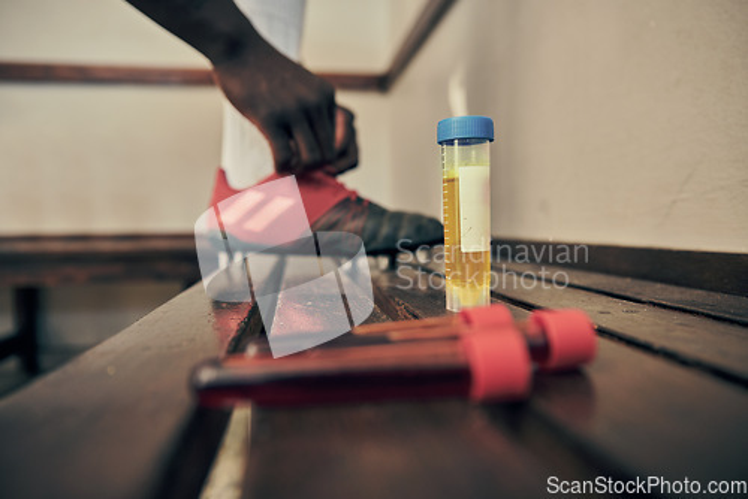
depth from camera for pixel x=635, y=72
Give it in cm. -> 49.0
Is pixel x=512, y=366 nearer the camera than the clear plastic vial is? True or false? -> True
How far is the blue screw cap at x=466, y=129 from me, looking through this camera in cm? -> 32.2
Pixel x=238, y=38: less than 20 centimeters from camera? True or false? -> False
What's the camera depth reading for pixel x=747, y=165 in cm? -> 39.5
